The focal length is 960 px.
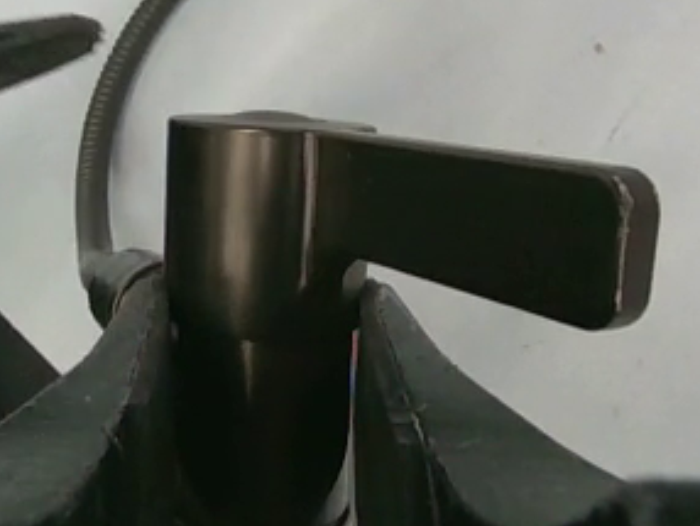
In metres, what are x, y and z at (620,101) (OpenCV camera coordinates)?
(0.107, -0.065, 0.386)

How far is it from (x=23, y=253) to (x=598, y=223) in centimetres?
35.7

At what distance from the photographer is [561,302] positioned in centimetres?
10.5

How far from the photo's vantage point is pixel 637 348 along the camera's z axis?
0.365m

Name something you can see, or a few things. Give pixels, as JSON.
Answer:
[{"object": "water faucet", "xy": [250, 311]}]

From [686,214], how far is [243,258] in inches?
11.16

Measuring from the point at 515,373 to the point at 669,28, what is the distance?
153 millimetres

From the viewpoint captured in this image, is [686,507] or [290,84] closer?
[686,507]

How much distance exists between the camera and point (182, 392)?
12.2 cm

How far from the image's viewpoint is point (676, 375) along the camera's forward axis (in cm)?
36.2

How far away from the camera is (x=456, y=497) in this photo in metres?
0.072

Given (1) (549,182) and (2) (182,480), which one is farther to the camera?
(2) (182,480)

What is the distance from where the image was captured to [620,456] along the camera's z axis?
0.359 meters

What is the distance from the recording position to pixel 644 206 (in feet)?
0.329

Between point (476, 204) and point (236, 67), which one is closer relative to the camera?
point (476, 204)

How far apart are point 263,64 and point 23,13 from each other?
0.124 m

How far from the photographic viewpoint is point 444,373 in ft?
0.349

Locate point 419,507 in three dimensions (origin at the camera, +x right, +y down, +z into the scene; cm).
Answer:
(0.5, 1.7, 6.9)
